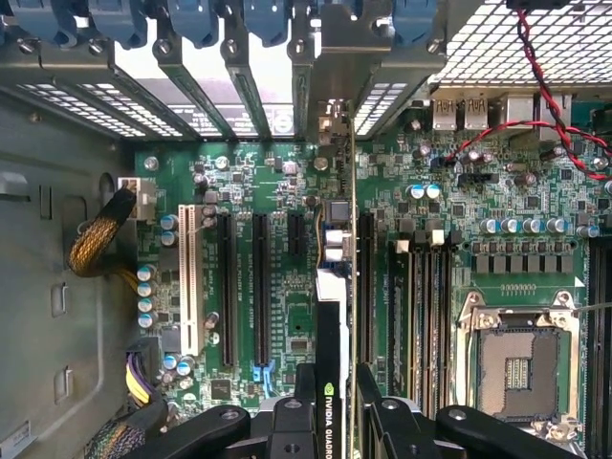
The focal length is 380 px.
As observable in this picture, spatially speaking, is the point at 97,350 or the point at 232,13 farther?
the point at 97,350

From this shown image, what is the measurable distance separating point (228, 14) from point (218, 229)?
0.433 ft

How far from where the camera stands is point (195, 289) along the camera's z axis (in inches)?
8.44

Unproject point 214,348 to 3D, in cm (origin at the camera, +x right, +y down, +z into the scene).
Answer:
(-5.5, 6.9, 22.7)

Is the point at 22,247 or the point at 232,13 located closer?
the point at 232,13

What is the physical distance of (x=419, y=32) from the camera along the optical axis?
0.106m

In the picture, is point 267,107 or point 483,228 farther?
point 483,228

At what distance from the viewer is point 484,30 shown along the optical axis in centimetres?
13.3

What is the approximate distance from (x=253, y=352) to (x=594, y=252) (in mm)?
217

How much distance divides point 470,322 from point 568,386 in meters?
0.076

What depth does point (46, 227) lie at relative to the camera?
0.511 ft

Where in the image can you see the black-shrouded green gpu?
(332, 335)

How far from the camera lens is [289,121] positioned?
0.188 m

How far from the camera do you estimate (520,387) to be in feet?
0.755

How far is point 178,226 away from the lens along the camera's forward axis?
8.68 inches

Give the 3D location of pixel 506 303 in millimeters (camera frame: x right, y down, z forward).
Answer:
(123, 43, 229)

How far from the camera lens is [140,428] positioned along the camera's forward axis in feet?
0.518

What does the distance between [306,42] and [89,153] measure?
135 millimetres
